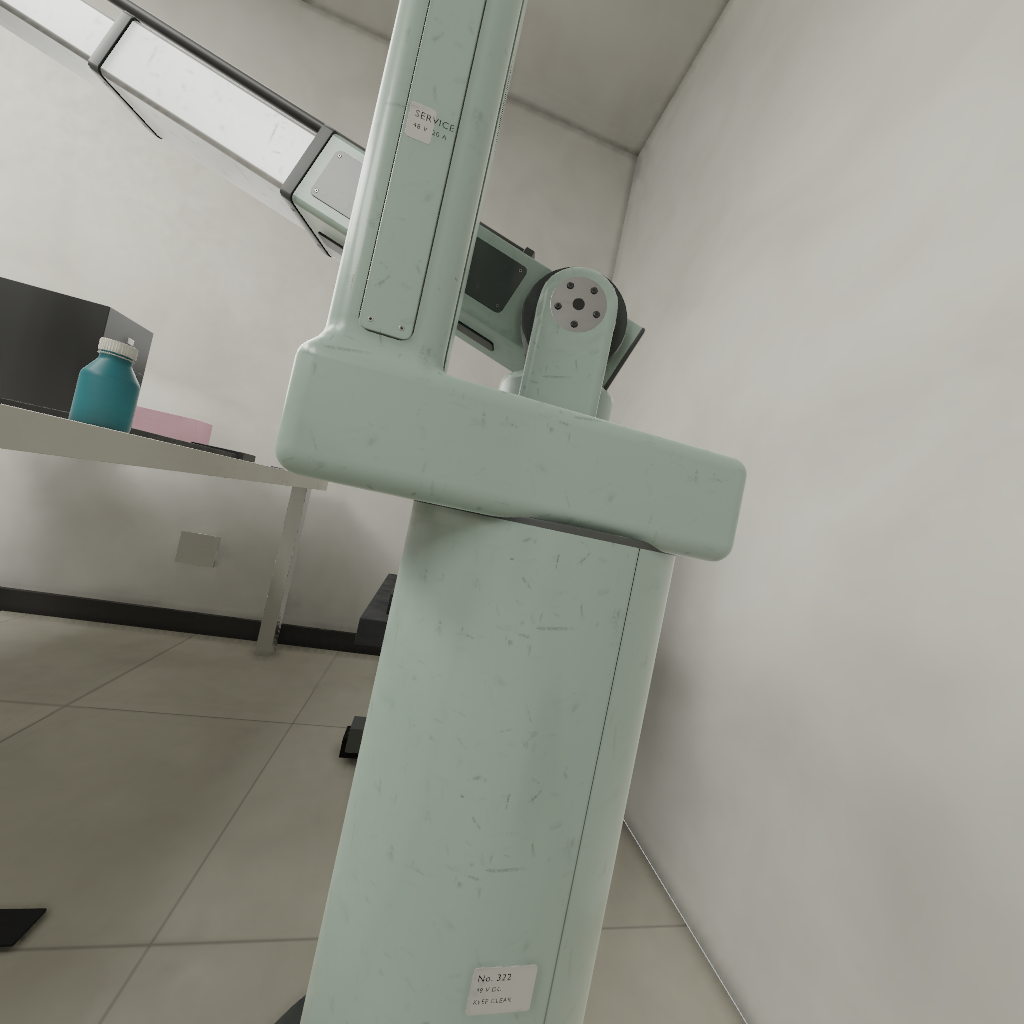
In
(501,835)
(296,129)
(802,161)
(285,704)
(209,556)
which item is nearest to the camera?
(501,835)

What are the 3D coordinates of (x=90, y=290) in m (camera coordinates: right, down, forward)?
(-1.835, -0.964, 1.589)

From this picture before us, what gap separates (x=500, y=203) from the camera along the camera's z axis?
6.419 ft

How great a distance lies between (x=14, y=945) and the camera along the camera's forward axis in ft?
1.80

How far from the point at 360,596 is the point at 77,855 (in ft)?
3.88

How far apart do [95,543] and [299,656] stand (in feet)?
3.37

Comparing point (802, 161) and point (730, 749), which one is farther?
point (802, 161)

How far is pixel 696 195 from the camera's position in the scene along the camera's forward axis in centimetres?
139.2

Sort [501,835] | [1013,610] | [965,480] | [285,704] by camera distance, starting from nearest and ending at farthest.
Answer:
[501,835], [1013,610], [965,480], [285,704]

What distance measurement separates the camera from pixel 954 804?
466 millimetres

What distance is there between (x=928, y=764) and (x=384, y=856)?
703 mm

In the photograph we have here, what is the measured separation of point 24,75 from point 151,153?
0.50 metres

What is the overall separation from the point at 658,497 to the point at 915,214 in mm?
884

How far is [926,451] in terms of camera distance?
567 mm

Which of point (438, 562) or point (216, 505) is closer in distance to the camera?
point (438, 562)

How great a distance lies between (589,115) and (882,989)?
3144 millimetres

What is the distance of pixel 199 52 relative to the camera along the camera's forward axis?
45.5 centimetres

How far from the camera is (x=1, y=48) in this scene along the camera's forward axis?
1510 mm

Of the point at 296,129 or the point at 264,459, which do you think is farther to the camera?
the point at 264,459

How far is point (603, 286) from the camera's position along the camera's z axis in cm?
35.7

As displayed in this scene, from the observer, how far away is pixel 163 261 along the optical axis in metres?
1.64

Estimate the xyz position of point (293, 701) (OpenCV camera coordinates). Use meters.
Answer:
(-0.769, 0.667, 1.285)

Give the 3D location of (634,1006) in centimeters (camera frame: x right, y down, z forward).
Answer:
(21.2, 85.7, 63.3)
